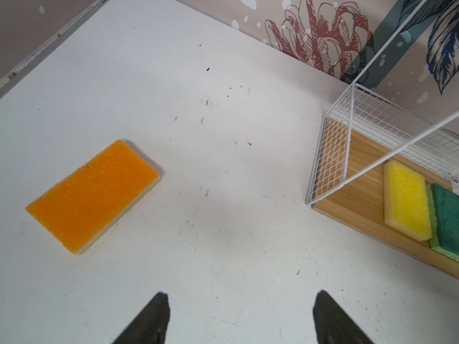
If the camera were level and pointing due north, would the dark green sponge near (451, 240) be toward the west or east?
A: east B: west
A

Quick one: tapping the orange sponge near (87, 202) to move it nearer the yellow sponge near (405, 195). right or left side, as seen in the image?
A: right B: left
B

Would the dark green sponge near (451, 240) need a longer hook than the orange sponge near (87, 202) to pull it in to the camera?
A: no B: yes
B

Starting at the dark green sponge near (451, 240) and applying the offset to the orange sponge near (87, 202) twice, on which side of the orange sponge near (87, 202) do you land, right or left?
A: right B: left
B

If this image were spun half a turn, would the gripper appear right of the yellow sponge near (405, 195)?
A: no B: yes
B

